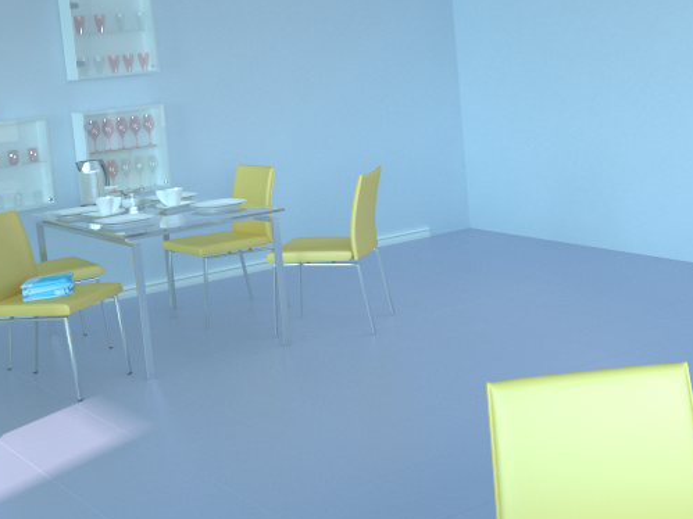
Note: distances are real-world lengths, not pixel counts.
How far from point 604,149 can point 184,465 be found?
11.7 feet

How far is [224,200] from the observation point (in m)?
5.61

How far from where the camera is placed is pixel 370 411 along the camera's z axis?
4.32 m

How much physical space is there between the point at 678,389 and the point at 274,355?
326 cm

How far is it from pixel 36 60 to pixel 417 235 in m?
2.61

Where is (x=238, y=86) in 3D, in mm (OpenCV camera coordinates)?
(-613, -980, 6956)

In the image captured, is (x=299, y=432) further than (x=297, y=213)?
No

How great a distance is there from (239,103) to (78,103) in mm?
942

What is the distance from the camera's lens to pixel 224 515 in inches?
138

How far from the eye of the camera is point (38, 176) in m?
6.24

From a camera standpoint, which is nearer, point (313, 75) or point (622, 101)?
point (622, 101)

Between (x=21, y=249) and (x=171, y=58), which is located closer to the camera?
(x=21, y=249)

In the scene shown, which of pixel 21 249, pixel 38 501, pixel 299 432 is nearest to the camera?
pixel 38 501

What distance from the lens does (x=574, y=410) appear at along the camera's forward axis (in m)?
2.07

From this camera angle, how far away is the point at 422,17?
759 centimetres

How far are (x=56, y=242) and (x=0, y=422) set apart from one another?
200cm

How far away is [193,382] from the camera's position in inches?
193

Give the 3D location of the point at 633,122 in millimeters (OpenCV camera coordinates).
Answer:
(1526, -724, 6442)

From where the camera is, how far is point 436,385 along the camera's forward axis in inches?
179

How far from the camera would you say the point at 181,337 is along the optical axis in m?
5.68

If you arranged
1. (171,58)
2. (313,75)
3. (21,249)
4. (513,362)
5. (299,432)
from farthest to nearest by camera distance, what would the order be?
(313,75), (171,58), (21,249), (513,362), (299,432)

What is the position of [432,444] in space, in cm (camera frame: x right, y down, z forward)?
(27, 58, 391)

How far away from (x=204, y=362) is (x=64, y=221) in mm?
942
